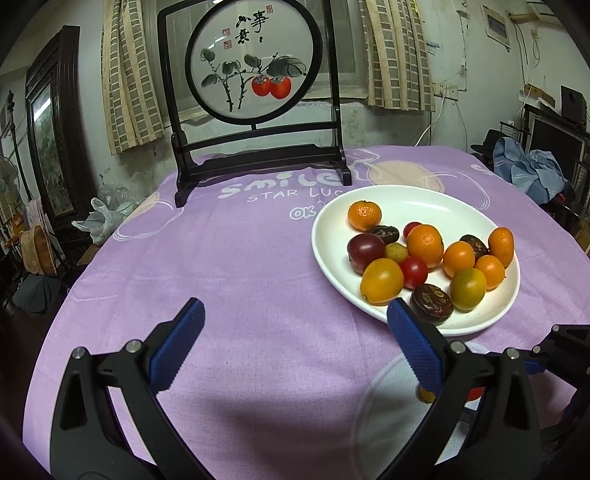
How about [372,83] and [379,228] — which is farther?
[372,83]

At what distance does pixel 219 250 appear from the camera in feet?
0.93

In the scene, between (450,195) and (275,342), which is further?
(450,195)

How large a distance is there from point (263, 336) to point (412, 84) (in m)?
1.06

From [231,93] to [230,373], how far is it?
18.41 inches

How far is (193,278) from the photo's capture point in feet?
0.80

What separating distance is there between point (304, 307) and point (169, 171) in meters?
1.17

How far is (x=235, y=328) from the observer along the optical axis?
0.19 metres

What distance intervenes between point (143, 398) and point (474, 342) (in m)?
0.23

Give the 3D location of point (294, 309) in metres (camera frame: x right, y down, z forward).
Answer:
(-0.001, 0.070, 0.205)

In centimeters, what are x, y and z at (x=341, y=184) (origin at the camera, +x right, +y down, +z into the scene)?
(8.9, -9.6, 42.2)

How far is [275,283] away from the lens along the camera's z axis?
23.4 cm

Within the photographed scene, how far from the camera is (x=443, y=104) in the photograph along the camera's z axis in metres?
0.88

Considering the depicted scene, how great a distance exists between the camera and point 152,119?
82.2cm

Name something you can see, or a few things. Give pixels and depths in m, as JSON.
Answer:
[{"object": "black-framed round painted screen", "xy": [254, 63], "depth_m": 0.336}, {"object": "white oval plate", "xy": [442, 199], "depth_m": 0.294}]

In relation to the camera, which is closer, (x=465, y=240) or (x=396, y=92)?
(x=465, y=240)

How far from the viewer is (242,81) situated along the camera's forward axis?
0.36 meters

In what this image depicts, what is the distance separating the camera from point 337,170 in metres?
0.46
